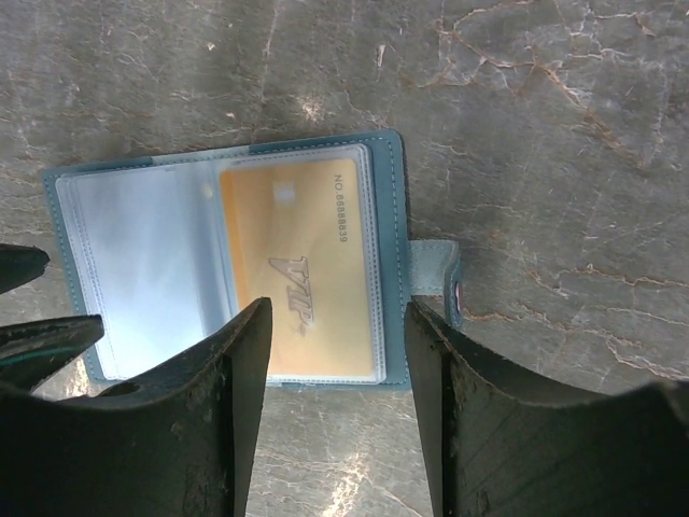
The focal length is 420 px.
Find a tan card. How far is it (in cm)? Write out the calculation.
Position in the image: (293, 215)
Opposite edges: (287, 163), (306, 375)
Size in pixels = √((306 − 287)² + (375 − 163)²) = 213 px
Real size ≈ 8.6 cm
Depth = focal length × real size ÷ size in pixels = 420 × 8.6 ÷ 213 = 17.0 cm
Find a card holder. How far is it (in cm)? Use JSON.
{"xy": [162, 234], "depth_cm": 17.4}
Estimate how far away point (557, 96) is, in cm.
14.1
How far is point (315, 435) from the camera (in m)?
0.19
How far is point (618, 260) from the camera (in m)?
0.15
